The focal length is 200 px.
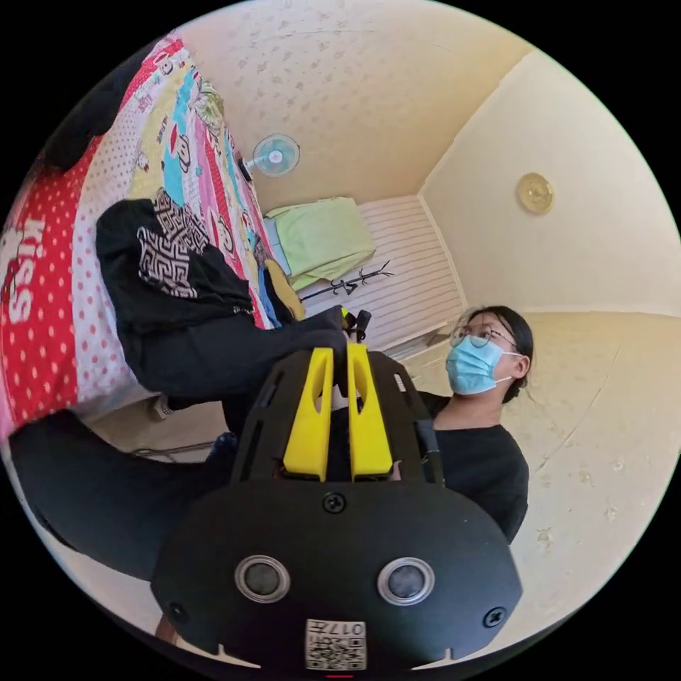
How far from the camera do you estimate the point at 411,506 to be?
4.4 cm

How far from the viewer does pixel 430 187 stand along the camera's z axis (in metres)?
2.070

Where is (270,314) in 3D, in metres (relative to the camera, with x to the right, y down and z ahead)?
(-0.320, -0.142, 0.850)

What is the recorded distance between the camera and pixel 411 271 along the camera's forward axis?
2.650 m

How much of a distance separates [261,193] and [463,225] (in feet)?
7.869

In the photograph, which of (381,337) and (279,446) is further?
(381,337)

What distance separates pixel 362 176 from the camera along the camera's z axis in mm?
1781

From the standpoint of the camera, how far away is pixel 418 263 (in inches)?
103.79

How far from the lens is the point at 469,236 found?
197.7 centimetres

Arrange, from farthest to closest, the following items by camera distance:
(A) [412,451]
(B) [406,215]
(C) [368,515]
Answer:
1. (B) [406,215]
2. (A) [412,451]
3. (C) [368,515]

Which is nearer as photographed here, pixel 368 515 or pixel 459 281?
pixel 368 515

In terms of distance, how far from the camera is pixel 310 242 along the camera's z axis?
216.5cm

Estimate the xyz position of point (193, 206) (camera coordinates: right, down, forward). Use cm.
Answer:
(-45.1, -42.3, 41.0)

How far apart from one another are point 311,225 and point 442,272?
1983 mm

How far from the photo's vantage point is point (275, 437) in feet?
0.222

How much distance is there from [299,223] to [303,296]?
3.015 feet

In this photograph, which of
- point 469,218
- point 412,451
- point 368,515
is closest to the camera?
point 368,515

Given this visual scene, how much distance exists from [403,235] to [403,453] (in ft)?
10.085

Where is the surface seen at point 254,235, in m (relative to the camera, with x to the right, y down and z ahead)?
(-0.527, -0.663, 1.019)

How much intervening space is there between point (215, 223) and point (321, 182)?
182.1cm

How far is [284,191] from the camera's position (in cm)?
172.7

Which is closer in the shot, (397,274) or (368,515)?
(368,515)

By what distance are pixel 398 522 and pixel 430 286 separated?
309.6 centimetres
